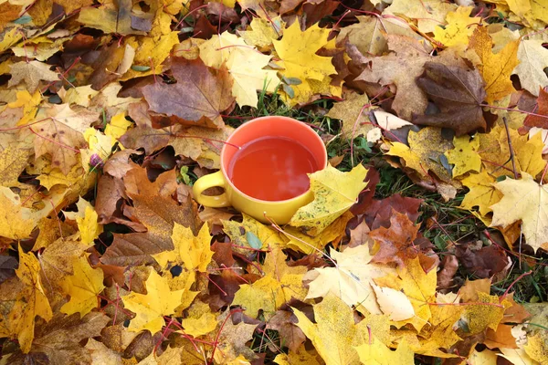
From where the picture was taken, the cup rim is about 30.7 in away.
The orange cup has a depth from the camera of 29.6 in.
The camera is separated from the yellow maple leaf located at column 28, row 301 by 28.2 in.
From the lens, the brown maple leaf located at column 151, row 219 is about 30.1 in away.
Of the spot at column 64, row 231 and the spot at column 71, row 29, nearest the camera position is the spot at column 64, row 231.
The estimated distance from the spot at column 64, row 231 to the brown maple leaf located at column 151, row 219 is 3.5 in.
The yellow maple leaf located at column 28, row 301 lies at a distance from the cup rim located at column 256, row 121 of about 10.7 in.
The distance of the orange cup located at column 246, row 200 from the spot at column 457, row 94 is about 10.5 in.
